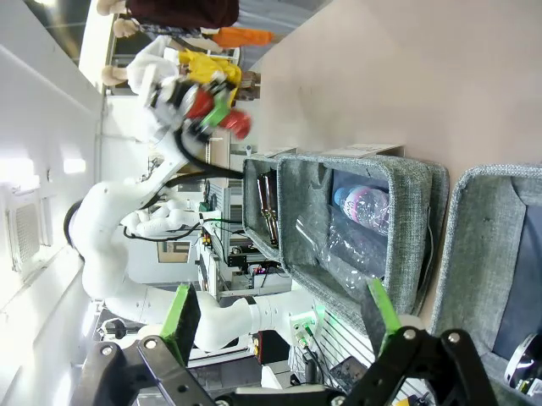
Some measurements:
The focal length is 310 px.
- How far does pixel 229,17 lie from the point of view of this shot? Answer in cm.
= 167.4
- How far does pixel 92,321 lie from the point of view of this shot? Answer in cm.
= 381.1
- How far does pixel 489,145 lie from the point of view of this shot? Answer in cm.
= 26.2
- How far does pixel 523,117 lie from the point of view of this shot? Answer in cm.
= 21.7
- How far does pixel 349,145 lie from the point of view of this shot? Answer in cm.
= 51.9
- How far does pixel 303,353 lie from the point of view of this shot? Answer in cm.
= 89.7
